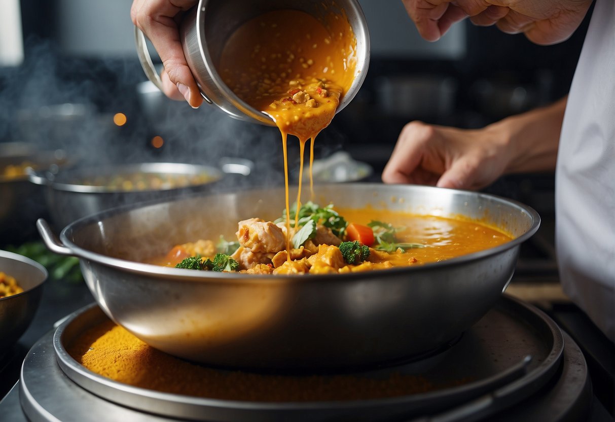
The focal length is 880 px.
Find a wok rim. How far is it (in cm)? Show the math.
Position in the image: (281, 278)
Edge pixels: (74, 252), (536, 230)
Apparent span = sqrt((536 - 74)^2 + (252 - 230)^2) = 463 px
Physical span: about 34.2 cm
Distance from the camera = focal length * physical span / apparent span = 880 * 34.2 / 463 = 65.0 cm
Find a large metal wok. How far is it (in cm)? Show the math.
Position in the image: (289, 301)
Edge pixels: (46, 242), (507, 283)
Apparent span = sqrt((507 - 46)^2 + (283 - 242)^2) = 463 px
Physical span: about 35.8 cm
Distance from the camera = focal length * physical span / apparent span = 880 * 35.8 / 463 = 68.0 cm
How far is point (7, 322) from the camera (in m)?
0.80
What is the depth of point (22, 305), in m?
0.81
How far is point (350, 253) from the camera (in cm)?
82.5
